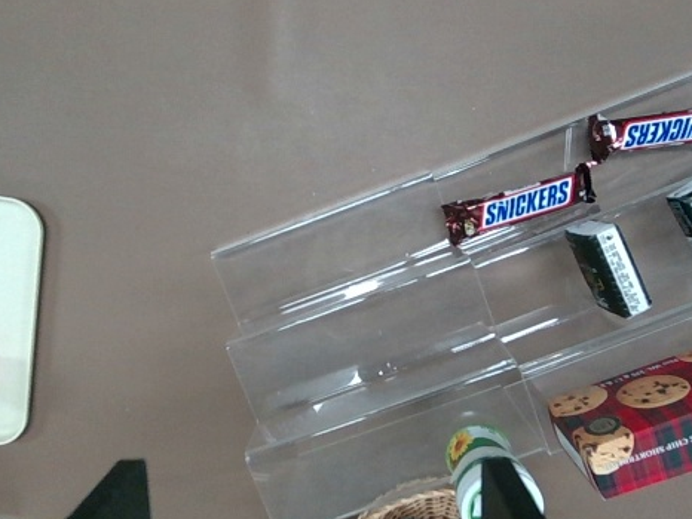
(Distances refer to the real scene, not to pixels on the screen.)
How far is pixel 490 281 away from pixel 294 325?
0.655 ft

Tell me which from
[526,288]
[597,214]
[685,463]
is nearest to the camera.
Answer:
[685,463]

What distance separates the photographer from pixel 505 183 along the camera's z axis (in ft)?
1.87

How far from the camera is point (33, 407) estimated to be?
0.61 m

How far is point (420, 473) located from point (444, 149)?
0.30 meters

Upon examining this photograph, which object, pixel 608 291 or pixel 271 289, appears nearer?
pixel 608 291

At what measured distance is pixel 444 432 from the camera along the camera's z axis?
1.551ft

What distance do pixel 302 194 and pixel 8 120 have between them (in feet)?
0.96

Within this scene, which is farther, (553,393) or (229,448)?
(229,448)

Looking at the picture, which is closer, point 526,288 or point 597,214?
point 597,214

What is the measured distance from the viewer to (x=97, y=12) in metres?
0.57

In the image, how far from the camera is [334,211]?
576 millimetres

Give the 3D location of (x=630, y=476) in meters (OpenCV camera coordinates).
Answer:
(0.185, 0.142, 0.381)

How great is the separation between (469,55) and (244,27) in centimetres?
21.6

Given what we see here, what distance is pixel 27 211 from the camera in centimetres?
58.5

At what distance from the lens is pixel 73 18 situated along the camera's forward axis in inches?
22.36

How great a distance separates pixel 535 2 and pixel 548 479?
47.4 centimetres

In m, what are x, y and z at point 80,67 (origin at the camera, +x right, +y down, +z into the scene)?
(-0.253, -0.184, 0.572)

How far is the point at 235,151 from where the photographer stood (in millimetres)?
576

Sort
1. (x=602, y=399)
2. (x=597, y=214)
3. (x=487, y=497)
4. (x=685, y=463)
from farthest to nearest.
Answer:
(x=597, y=214) → (x=602, y=399) → (x=685, y=463) → (x=487, y=497)

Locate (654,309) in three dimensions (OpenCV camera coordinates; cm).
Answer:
(28.8, 4.7, 54.8)

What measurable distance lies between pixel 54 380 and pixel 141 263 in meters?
0.15

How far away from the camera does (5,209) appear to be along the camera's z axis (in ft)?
1.93
